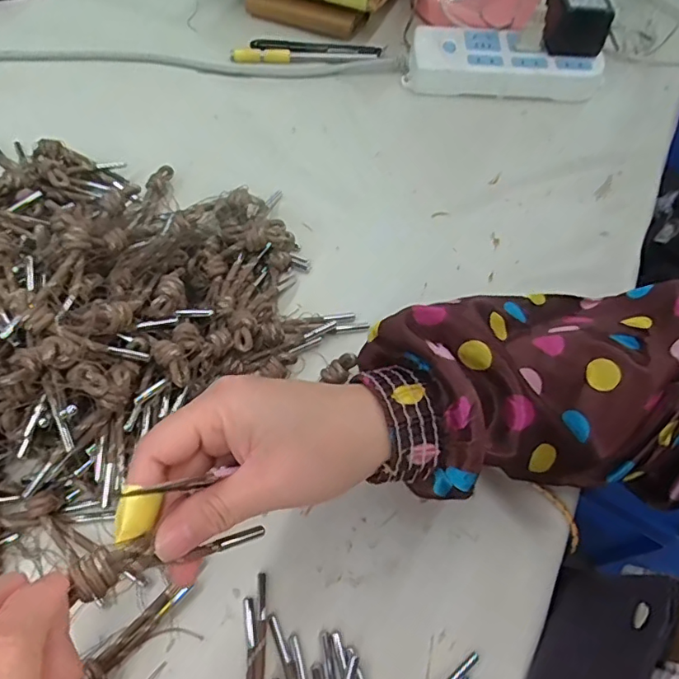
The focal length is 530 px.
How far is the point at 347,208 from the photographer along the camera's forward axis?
439 mm

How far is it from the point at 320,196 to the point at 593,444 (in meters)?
0.29

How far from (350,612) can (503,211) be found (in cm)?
32.9

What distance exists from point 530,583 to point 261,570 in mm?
152

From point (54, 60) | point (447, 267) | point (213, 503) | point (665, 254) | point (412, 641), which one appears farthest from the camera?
point (665, 254)

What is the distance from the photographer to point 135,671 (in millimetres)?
271

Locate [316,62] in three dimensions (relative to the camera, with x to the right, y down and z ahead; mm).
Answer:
(-24, -285, 543)

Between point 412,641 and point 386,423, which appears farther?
point 412,641

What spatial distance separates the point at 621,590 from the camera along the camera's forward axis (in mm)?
257

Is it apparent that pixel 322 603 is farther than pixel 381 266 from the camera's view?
No

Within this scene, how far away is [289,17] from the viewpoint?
0.58 m

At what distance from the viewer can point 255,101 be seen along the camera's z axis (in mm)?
507

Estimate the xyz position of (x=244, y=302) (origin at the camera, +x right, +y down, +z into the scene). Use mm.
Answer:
(-64, -25, 354)

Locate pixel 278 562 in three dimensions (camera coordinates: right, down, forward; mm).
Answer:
(-35, 127, 301)

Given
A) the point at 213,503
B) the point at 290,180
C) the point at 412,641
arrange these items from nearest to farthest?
the point at 213,503, the point at 412,641, the point at 290,180

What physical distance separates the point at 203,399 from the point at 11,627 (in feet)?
0.33

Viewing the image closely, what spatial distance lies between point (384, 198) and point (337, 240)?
5.6cm

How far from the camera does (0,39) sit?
53.8 cm

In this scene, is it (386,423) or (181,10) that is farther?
(181,10)

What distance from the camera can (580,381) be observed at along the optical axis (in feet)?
0.92

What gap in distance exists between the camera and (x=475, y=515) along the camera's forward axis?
12.46 inches

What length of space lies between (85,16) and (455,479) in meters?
0.62

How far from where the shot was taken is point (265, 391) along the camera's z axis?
23.4cm
